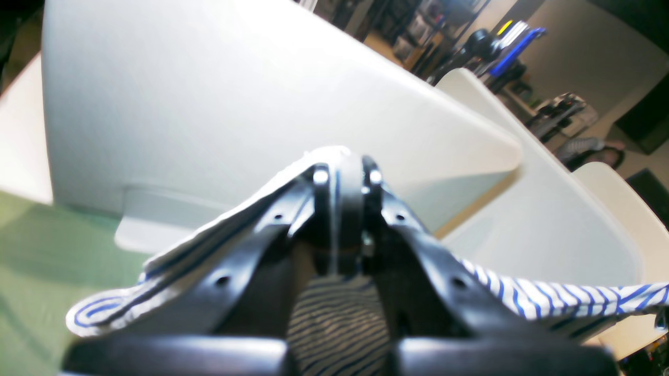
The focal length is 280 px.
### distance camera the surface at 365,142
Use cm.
48.0 cm.

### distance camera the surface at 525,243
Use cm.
60.3 cm.

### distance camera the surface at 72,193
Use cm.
46.7 cm.

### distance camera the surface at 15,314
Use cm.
38.3 cm.

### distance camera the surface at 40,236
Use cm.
45.8 cm.

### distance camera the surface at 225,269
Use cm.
6.4 cm.

